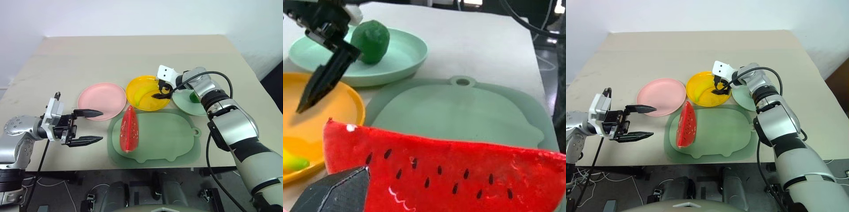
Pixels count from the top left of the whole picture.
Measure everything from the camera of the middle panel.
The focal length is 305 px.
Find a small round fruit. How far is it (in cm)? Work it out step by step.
Pixel: (369, 41)
Endpoints: (354, 30), (385, 52)
Span in pixels = sqrt((385 - 354)**2 + (52 - 30)**2) = 38 px
Actual span ~ 4.9 cm
Distance = focal length * actual span / span in pixels = 305 * 4.9 / 38 = 39.3 cm
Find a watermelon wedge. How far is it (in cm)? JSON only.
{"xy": [446, 198], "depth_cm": 18.8}
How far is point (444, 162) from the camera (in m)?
0.184
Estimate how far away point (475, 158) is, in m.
0.181
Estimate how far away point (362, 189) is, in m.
0.095
